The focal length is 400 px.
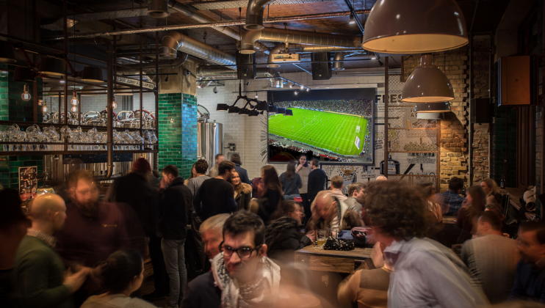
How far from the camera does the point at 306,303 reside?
80.8 inches

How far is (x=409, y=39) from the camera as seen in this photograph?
2.05 meters

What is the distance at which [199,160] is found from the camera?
5473 millimetres

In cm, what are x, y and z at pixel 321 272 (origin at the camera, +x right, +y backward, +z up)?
(49, -395, -119)

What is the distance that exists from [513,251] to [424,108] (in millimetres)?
3708

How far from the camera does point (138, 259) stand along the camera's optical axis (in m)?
2.16

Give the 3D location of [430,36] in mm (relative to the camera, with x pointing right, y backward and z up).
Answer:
(805, -2020, 602)

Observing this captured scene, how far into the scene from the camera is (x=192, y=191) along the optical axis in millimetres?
5355

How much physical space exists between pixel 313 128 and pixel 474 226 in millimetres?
8730

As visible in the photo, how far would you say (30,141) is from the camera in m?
3.88

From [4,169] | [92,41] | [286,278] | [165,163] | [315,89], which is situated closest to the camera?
[286,278]

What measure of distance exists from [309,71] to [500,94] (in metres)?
7.26

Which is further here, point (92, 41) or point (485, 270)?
point (92, 41)

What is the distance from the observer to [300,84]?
1078 centimetres

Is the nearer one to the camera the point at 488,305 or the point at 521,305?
the point at 488,305

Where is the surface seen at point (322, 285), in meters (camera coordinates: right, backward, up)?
(0.51, -4.00, -1.33)

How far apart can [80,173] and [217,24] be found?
3046 millimetres

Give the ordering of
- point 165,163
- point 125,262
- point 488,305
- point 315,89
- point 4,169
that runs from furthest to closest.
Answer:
point 315,89
point 165,163
point 4,169
point 125,262
point 488,305

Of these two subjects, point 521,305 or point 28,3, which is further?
point 28,3

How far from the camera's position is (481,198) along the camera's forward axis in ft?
13.6

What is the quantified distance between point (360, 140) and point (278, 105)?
2801 millimetres

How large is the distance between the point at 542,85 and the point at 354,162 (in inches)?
310

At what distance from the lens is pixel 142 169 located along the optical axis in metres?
4.29
